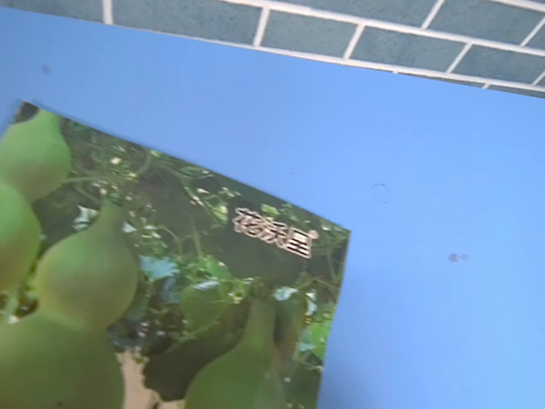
How far does the camera sit from point <293, 187>? No need to be exact.
Answer: Roughly 0.16 metres
Compute the depth of point <387, 315> in camera coordinates. No need to be exact.
Answer: Roughly 0.14 metres
Is point <214, 260> at less than 0.2 metres from the camera?
Answer: Yep
Quick one: depth of point <367, 119>? No need to be exact.
Answer: Roughly 0.19 metres
I'd like to know which is nearer the camera: point <539, 167> or point <268, 324>.
Answer: Point <268, 324>
How far into the scene is point <20, 400>, counting from the camera? No need to be exact.
Answer: Roughly 0.10 metres
